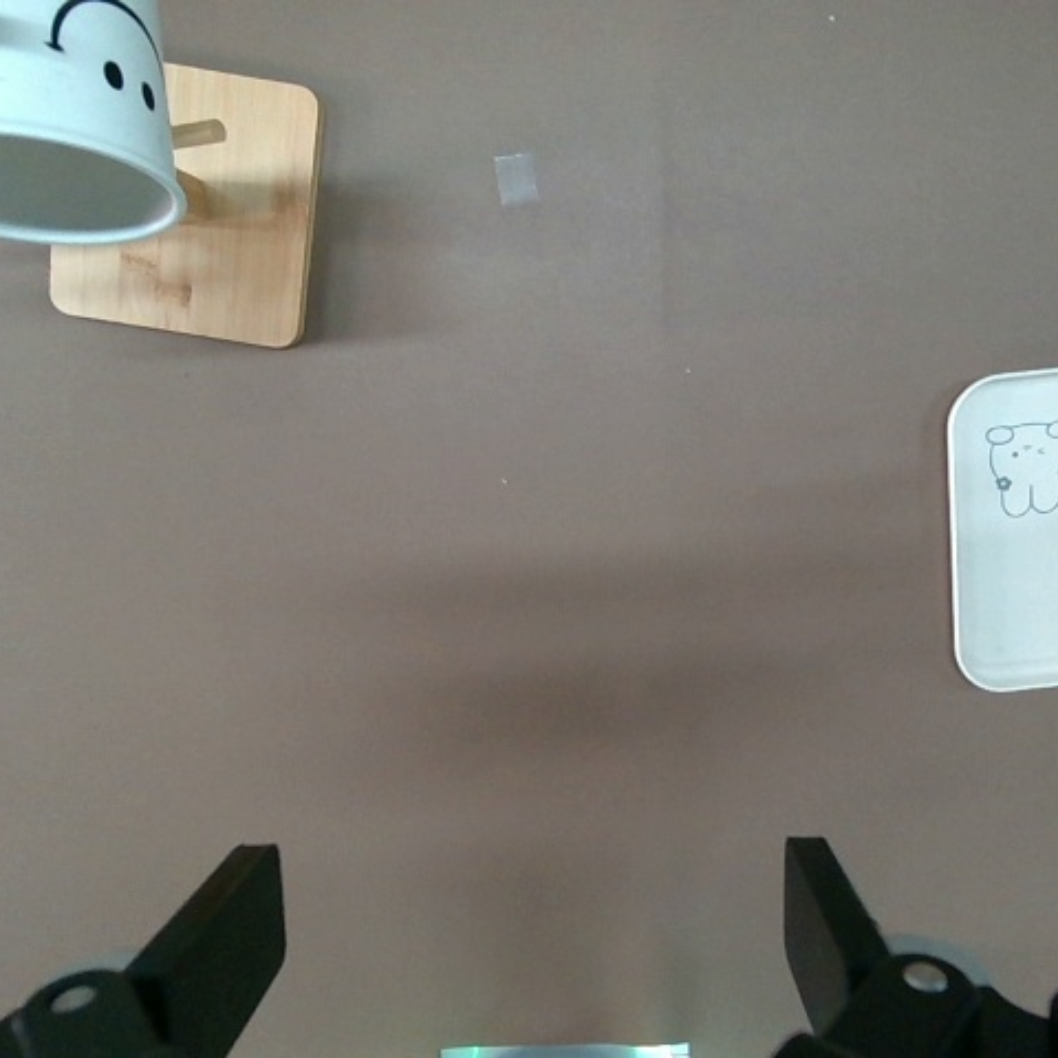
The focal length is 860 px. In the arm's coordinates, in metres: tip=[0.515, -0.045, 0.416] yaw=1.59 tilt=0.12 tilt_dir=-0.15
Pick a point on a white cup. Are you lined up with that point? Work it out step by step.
White cup: pixel (25, 111)
Where the gripper would land: (590, 500)
Offset right in the image ~ -0.162 m
Offset up in the image ~ 0.172 m
Image right, in the arm's axes = (cos(yaw), sin(yaw)) = (cos(1.59), sin(1.59)) = (-0.019, 1.000)
Image up, in the arm's axes = (-sin(yaw), cos(yaw)) = (-1.000, -0.019)
Move = offset right * image right + offset up * image up = -0.162 * (-0.019, 1.000) + 0.172 * (-1.000, -0.019) = (-0.169, -0.165) m
Goal = tip + move = (0.515, -0.045) + (-0.169, -0.165) = (0.346, -0.210) m
Length of the move = sqrt((-0.169)**2 + (-0.165)**2) = 0.236 m
Lined up (within 0.02 m)? 0.236 >= 0.02, so no
